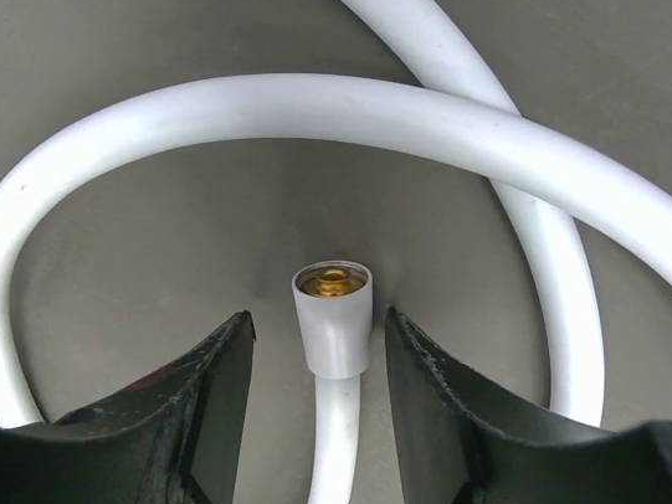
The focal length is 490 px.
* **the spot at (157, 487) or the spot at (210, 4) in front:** spot at (157, 487)
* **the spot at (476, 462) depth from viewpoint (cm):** 6
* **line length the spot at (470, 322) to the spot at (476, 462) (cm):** 8
